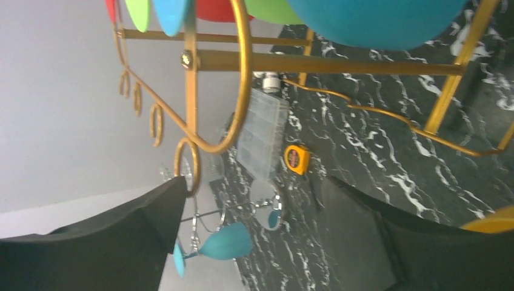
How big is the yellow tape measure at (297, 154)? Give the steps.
Real span ~ 5.7 cm
Edges: (294, 171), (299, 145)
Span in the image = sqrt((299 - 294)**2 + (171 - 145)**2) = 26 px
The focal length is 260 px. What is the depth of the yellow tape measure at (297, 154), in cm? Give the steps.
Distance from the camera = focal length * real span / span in the image = 260 * 5.7 / 26 = 57.0 cm
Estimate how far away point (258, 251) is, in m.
0.77
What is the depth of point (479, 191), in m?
0.31
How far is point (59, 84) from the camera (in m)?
0.50
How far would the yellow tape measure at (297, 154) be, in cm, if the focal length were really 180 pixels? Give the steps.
Distance from the camera = focal length * real span / span in the image = 180 * 5.7 / 26 = 39.5 cm
